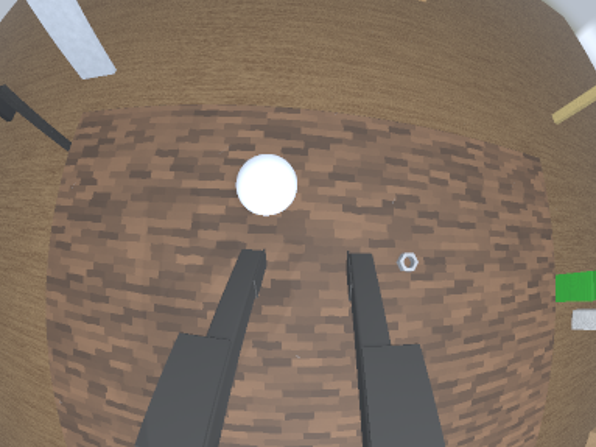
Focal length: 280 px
the ball located at (266, 184) distance from lens	0.231 meters
the nut located at (402, 262) distance (gripper tips)	0.156 meters
the ball located at (266, 184) side relative to gripper (left/right)	Left
distance from fingertips to the point at (500, 312)	0.297 meters
the point at (385, 276) approach-axis distance ahead of gripper	0.095 meters
gripper-frame vertical shift to the ball located at (266, 184)	0.013 meters up
forward distance from the jaw tips along the gripper's axis to the point at (260, 335)	0.038 meters
fingers-to-point at (385, 276) vertical offset, tool frame	0.095 meters down
